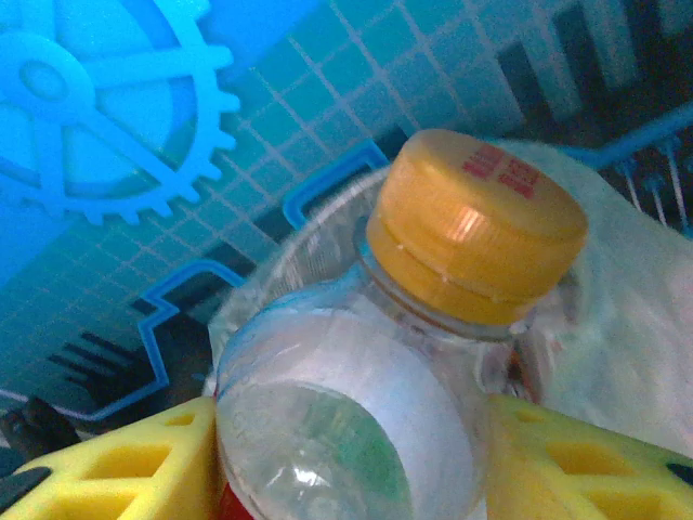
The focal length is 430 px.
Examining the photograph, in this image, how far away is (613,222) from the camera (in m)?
0.20

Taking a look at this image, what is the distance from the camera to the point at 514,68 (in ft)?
1.06

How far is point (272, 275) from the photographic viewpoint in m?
0.36

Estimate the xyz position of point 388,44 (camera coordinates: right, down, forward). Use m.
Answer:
(0.029, -0.161, 0.310)

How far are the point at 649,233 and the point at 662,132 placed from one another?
0.24m

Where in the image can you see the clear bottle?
(347,423)

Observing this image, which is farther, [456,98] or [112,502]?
[456,98]

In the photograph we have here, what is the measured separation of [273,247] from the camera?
1.492ft

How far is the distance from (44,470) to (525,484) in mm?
76

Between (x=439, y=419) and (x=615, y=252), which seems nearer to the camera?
(x=439, y=419)

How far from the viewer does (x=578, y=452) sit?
7.0cm

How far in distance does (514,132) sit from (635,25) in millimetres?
106

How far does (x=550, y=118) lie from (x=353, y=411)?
14.24 inches

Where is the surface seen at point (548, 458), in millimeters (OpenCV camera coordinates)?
(31, 30, 65)

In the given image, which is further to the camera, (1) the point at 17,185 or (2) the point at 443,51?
(1) the point at 17,185

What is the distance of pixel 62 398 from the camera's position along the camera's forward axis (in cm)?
68.0

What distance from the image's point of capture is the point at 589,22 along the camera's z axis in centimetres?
30.3

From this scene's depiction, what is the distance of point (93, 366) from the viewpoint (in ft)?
2.02
